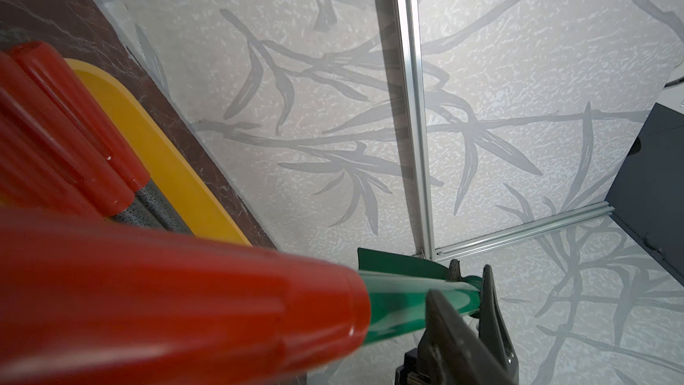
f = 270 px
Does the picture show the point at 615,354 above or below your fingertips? below
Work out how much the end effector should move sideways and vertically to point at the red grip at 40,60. 18.3 cm to the left / 6.3 cm up
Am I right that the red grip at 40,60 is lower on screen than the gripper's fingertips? no
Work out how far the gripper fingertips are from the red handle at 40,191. 18.5 cm
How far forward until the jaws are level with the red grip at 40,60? 10.0 cm
